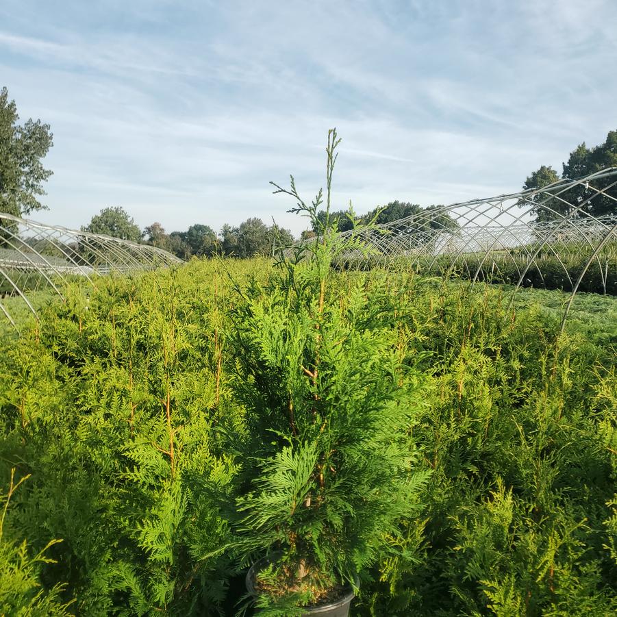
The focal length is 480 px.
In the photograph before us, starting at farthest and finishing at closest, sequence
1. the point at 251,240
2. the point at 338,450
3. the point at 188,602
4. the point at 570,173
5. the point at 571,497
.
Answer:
the point at 570,173 > the point at 251,240 > the point at 571,497 > the point at 188,602 > the point at 338,450

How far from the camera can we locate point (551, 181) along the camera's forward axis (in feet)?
224

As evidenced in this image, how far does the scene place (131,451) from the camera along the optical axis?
10.5 feet

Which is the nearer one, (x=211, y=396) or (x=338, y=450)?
(x=338, y=450)

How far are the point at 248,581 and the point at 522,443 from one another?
2110 mm

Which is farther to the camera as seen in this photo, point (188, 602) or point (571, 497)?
point (571, 497)

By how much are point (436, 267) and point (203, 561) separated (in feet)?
56.8

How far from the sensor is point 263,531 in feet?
7.52

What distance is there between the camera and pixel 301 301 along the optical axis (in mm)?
2578

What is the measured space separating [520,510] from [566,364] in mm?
1928

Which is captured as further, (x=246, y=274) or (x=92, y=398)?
(x=246, y=274)

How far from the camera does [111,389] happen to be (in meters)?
4.51

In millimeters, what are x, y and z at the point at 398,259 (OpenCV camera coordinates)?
(1337, -724, 7180)

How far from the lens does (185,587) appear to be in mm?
2955

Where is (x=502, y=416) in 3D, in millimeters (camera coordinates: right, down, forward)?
(1709, 948, 4250)

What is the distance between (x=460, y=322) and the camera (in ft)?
21.1

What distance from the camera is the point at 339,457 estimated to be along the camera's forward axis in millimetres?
2520

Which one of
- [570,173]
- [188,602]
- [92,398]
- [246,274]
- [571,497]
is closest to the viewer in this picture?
[188,602]

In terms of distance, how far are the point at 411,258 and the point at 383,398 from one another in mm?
6375

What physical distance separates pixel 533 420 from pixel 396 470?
1.95 meters

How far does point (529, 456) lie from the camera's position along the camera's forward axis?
11.1 ft

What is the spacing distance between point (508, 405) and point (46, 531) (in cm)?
386

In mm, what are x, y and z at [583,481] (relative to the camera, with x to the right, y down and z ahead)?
(2109, 1331, 3701)
